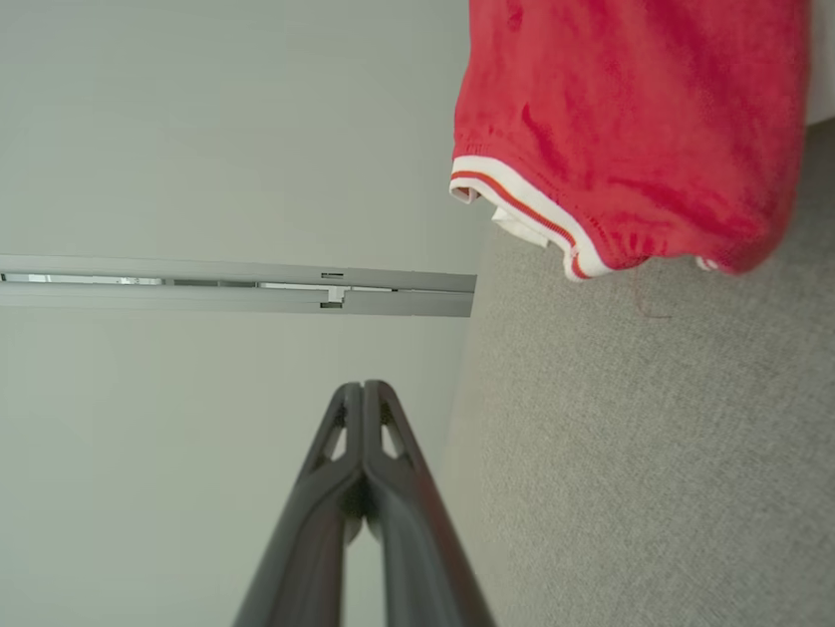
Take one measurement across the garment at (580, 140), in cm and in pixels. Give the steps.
Physical size ≈ 10.8 cm
Edge pixels: (454, 140), (802, 140)
Size in the image = 802 − 454 = 348 px
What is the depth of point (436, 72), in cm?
40.3
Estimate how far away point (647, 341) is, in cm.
17.2
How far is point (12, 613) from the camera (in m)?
0.60
